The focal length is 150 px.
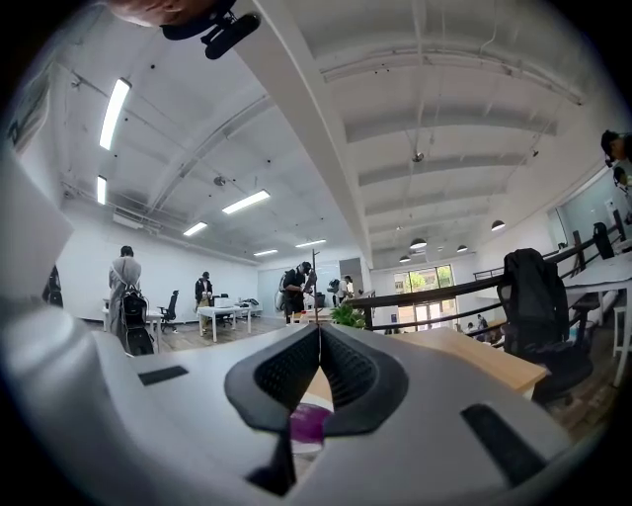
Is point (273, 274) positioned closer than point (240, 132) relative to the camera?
No

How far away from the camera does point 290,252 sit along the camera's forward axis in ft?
22.244

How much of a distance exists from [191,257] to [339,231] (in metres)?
6.166

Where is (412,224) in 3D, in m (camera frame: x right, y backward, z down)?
(3.601, -5.219, -1.038)

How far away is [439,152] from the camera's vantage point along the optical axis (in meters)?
2.473

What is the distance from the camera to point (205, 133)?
1.689m

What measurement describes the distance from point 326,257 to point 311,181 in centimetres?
358.5

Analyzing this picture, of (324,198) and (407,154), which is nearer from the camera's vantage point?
(407,154)

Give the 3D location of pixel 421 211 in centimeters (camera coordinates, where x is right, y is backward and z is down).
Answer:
(361.2, -462.9, -140.7)

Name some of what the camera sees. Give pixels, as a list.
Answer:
- eggplant (308, 422)

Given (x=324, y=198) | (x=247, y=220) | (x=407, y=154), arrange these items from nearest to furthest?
1. (x=407, y=154)
2. (x=324, y=198)
3. (x=247, y=220)

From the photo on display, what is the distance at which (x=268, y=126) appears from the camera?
6.605 feet

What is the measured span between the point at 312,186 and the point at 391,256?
5.019 m

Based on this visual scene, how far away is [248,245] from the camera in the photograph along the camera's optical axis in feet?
22.861

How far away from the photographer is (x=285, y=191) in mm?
3730

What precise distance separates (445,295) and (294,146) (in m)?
3.162

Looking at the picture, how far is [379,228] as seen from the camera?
5729 mm

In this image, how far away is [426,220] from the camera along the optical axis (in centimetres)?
502.6
